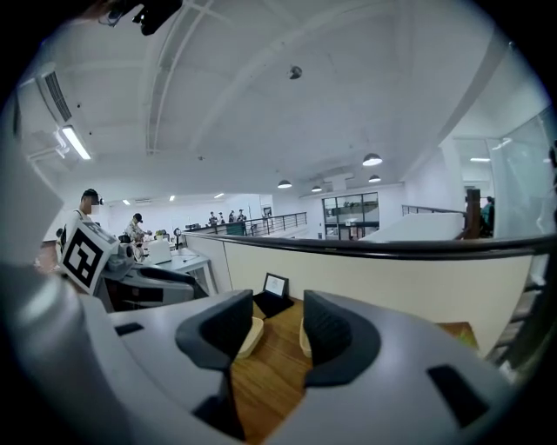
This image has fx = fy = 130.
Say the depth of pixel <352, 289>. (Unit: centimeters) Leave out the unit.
44
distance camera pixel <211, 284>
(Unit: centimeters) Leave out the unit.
141
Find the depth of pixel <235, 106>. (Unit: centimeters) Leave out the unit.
210
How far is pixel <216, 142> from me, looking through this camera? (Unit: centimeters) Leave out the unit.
313
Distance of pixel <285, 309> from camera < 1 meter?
Yes.
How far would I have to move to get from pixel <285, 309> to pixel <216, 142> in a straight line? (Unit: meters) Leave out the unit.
4.18
